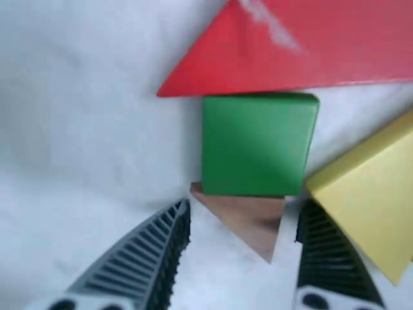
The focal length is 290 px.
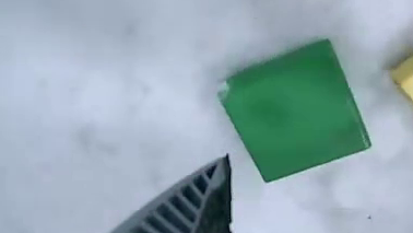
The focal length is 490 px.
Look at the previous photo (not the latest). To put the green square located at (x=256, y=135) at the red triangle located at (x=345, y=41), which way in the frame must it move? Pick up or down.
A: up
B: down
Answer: A
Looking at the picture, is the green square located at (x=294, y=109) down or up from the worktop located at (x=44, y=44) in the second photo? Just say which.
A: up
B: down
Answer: B
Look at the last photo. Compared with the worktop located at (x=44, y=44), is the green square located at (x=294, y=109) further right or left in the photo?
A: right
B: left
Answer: A
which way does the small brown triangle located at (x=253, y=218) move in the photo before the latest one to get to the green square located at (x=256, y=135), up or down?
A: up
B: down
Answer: A
